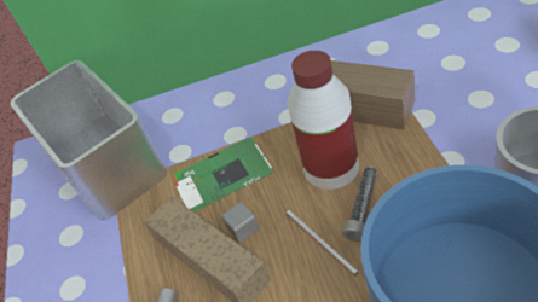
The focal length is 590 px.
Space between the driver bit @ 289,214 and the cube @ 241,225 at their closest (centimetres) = 2.5
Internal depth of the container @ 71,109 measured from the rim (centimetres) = 7.4
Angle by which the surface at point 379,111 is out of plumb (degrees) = 0
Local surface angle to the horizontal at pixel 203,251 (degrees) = 0
